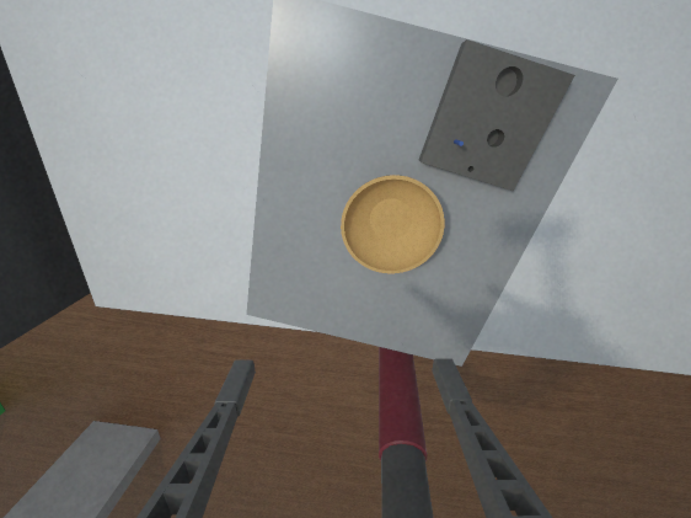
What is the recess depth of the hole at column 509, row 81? ~0.6 inches.
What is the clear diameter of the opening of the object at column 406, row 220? ~4.3 inches.
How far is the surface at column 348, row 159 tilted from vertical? ~90°.
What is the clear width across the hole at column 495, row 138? ~0.7 inches.
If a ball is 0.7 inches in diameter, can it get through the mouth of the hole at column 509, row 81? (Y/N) Y.
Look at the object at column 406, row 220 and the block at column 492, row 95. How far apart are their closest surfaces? ~0.8 inches.
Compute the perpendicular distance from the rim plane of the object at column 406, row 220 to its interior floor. ~1.3 inches.
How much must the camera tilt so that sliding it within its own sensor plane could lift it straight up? ~65°.
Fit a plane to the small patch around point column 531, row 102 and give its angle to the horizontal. ~0°.
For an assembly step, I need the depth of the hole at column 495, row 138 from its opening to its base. ~0.7 inches.
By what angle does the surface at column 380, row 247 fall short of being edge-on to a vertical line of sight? ~55°.
